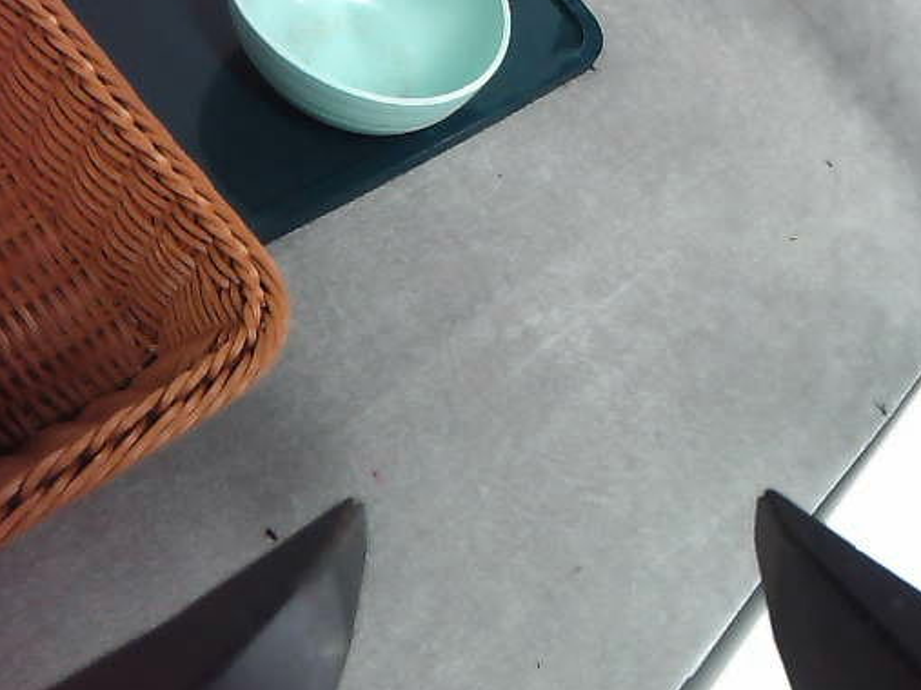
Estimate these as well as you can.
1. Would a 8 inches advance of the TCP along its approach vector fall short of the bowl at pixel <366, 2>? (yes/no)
yes
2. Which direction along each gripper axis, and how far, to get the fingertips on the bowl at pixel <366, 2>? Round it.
left: 0.10 meters, up: 0.08 meters, forward: 0.33 meters
